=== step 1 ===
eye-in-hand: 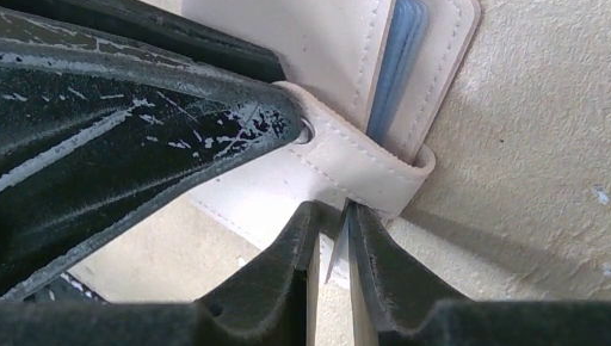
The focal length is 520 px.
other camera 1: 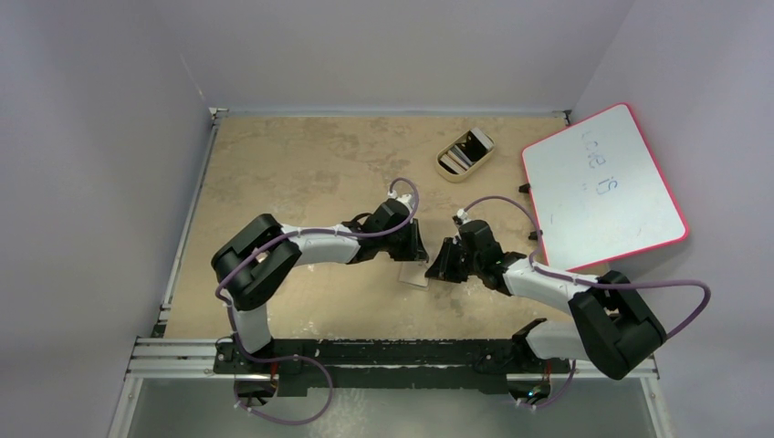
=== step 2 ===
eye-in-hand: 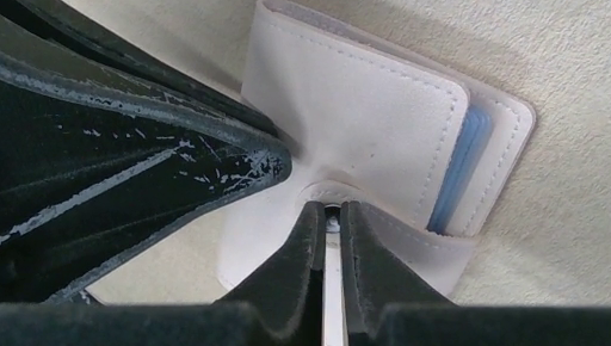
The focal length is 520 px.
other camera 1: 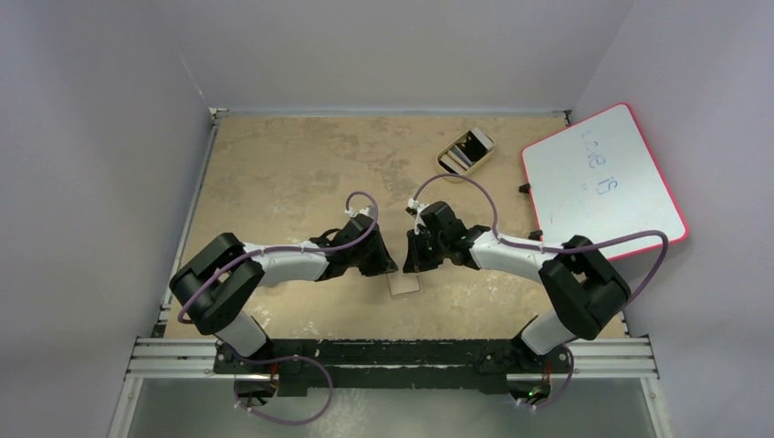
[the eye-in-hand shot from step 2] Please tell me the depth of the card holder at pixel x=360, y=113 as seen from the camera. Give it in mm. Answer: 139 mm
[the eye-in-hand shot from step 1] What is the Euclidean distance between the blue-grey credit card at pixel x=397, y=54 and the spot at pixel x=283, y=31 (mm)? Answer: 30 mm
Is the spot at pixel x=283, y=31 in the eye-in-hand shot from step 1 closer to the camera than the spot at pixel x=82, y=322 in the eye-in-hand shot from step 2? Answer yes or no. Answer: no
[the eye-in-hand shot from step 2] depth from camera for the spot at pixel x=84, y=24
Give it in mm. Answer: 124 mm
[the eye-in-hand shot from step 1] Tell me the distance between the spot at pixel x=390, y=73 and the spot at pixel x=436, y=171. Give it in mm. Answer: 30 mm
